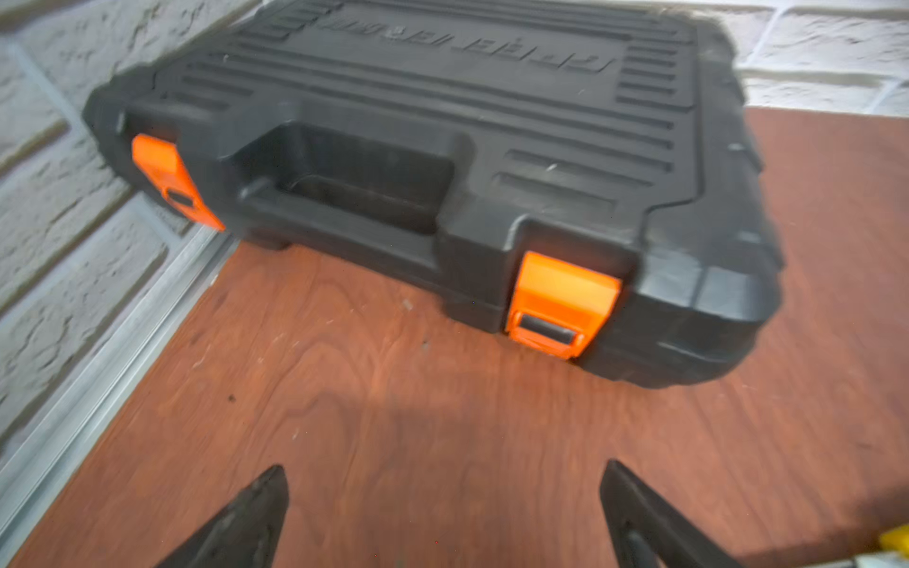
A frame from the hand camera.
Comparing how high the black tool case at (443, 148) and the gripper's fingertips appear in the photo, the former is higher.
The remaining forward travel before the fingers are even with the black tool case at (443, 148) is 9.8 cm.
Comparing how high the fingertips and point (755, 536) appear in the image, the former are higher.
